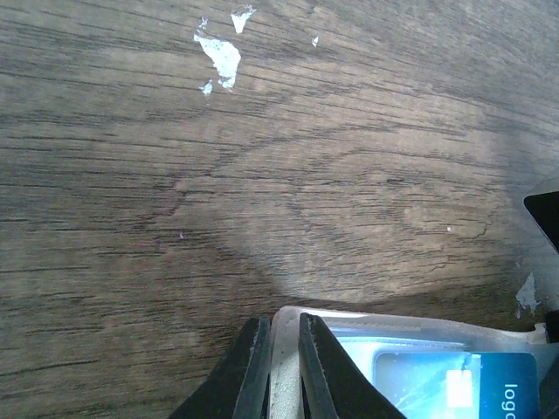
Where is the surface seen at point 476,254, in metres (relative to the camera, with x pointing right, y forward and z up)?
(0.080, 0.141, -0.017)

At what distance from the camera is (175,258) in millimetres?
89

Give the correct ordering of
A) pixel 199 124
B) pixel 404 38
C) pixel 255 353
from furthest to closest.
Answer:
pixel 404 38
pixel 199 124
pixel 255 353

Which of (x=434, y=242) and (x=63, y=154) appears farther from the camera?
(x=434, y=242)

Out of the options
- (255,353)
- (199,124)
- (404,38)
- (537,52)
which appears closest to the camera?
(255,353)

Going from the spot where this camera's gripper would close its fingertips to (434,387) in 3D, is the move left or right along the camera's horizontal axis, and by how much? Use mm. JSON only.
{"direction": "right", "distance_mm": 50}

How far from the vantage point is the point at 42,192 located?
77mm

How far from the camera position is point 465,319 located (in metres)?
0.137

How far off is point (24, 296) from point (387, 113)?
118mm

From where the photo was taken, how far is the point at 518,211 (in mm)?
154

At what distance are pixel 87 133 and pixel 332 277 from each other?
79 mm

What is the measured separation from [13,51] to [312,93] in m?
0.077

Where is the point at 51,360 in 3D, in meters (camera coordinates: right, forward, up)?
(-0.052, 0.077, -0.033)

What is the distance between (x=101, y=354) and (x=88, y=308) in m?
0.012

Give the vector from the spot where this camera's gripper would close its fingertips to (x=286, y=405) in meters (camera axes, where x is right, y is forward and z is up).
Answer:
(0.001, 0.004, -0.022)

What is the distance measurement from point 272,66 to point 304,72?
0.42 inches

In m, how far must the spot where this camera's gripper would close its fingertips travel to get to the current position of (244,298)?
0.016

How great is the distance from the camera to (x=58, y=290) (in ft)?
0.254

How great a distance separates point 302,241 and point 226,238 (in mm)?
24

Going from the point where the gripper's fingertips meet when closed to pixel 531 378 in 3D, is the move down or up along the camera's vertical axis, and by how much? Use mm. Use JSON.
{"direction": "down", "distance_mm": 23}

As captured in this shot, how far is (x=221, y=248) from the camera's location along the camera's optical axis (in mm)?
94

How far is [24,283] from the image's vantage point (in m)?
0.075

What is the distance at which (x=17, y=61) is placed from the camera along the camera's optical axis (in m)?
0.075

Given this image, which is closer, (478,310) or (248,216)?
(248,216)

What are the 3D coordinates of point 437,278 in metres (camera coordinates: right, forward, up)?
(0.059, 0.130, -0.025)

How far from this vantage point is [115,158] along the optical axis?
0.083 metres

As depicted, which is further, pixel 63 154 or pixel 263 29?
pixel 263 29
